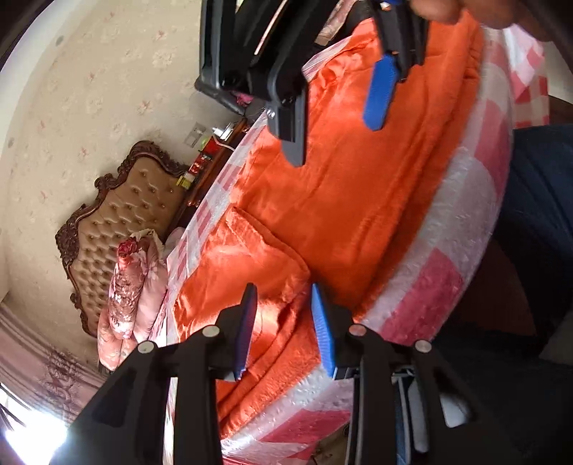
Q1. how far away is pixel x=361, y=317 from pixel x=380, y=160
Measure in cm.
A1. about 9.4 cm

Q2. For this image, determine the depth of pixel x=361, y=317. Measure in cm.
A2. about 9.7 cm

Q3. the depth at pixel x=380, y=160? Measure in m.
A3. about 0.125 m

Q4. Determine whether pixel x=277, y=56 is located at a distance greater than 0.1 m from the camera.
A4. no

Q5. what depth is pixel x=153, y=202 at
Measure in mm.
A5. about 1399 mm

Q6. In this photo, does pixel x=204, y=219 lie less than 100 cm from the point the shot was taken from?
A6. yes

